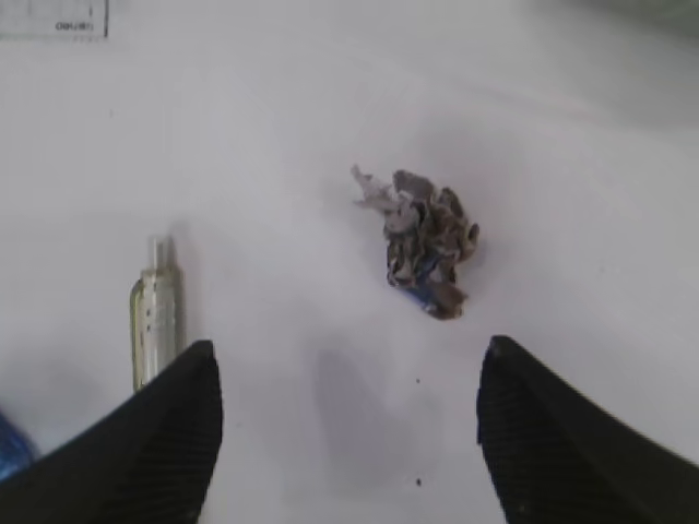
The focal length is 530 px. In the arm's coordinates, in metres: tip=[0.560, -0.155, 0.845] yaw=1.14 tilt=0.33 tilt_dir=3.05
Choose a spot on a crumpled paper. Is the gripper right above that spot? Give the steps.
Crumpled paper: pixel (425, 239)
Spot straight below the gripper: (362, 297)
Error right in the picture ≈ 0.020 m
Error up in the picture ≈ 0.021 m
Picture right, in the arm's axes = (cos(yaw), sin(yaw)) = (cos(1.14), sin(1.14)) = (0.418, 0.909)
Picture up, in the arm's axes = (-sin(yaw), cos(yaw)) = (-0.909, 0.418)
Move = error right * picture right + error up * picture up = 0.020 * (0.418, 0.909) + 0.021 * (-0.909, 0.418) = (-0.011, 0.027) m
New position = tip + move = (0.560, -0.155) + (-0.011, 0.027) = (0.549, -0.128) m
Distance to move = sqrt((-0.011)^2 + 0.027^2) = 0.029 m
Lined up (within 0.02 m)? 0.029 >= 0.02, so no
